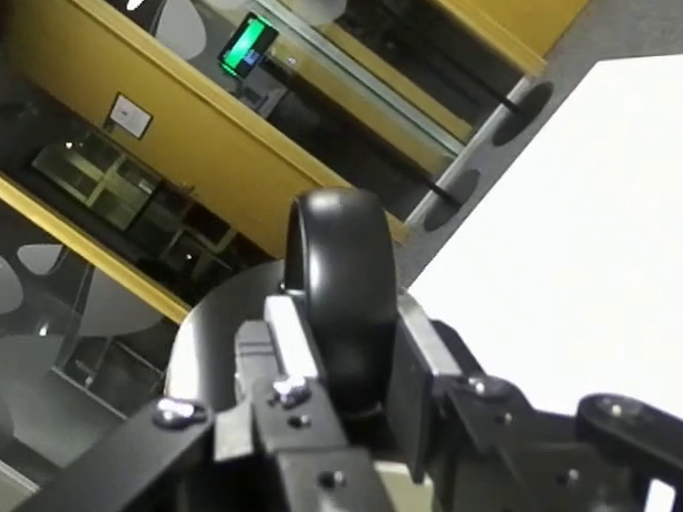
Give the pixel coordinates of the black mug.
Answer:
(225, 334)

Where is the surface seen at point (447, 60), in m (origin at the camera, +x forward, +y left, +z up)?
(3.969, -0.490, 0.946)

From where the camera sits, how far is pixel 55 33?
3746 millimetres

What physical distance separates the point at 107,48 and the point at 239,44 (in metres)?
0.674

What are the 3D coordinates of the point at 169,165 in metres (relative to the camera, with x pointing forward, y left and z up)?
(4.302, 0.959, 0.506)

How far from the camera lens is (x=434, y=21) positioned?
3.897m

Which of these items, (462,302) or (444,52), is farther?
(444,52)

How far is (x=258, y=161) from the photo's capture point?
3.894 m

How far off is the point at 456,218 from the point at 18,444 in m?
2.597

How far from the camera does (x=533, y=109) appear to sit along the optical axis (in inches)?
143.61

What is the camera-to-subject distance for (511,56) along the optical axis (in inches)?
149.32

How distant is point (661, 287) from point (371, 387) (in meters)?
0.601

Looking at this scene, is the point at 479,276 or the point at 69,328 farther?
the point at 69,328

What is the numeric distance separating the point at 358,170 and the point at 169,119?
104.5cm

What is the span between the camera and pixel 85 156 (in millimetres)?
5360

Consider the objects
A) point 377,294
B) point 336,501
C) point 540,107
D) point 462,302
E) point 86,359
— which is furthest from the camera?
point 86,359

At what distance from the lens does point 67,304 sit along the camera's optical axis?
3.881 meters

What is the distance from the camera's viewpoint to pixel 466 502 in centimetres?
12.1
